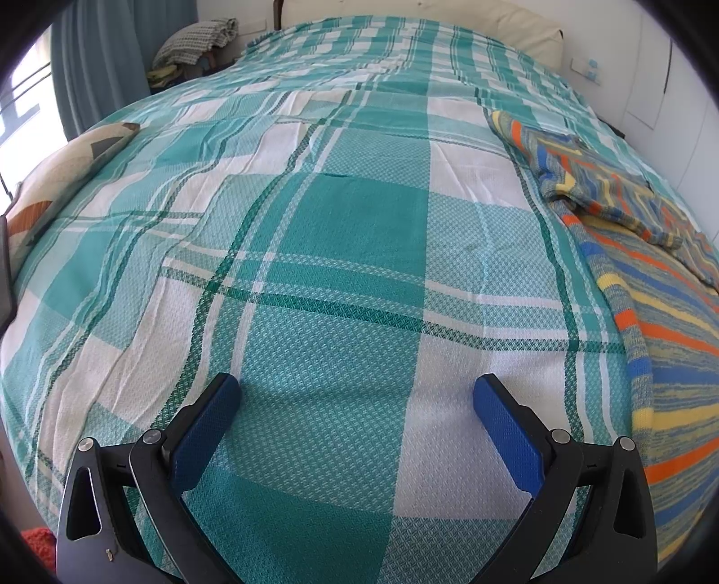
Need depth of the spot at (144, 303) from the camera. I need it in mm. Format: JSON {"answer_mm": 112}
Depth to the spot at (244, 477), please. I need it in mm. Format: JSON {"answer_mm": 76}
Which of the spot at (507, 436) and the spot at (283, 365) is at the greater distance from the camera? Format: JSON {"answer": "spot at (283, 365)"}
Of the spot at (464, 186) and the spot at (291, 500), which sits deeper in the scene? Format: JSON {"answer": "spot at (464, 186)"}
Say the depth of the spot at (321, 409). I need it in mm. Format: JSON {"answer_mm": 91}
Length of the straight line joining the spot at (283, 365) and the spot at (321, 409), in mm? Format: JSON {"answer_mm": 22}
How far is the spot at (291, 500) located from the spot at (244, 477), in mm? Format: JSON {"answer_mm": 19}
